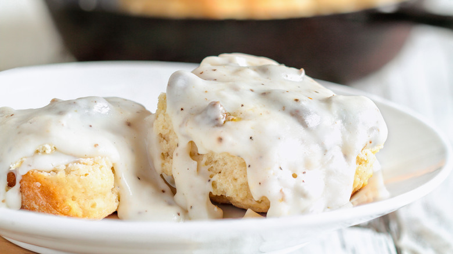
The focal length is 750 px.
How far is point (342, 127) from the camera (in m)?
0.252
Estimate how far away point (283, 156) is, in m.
0.239
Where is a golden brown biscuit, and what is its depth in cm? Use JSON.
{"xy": [234, 166], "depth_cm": 24.9}
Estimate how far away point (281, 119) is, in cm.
24.7
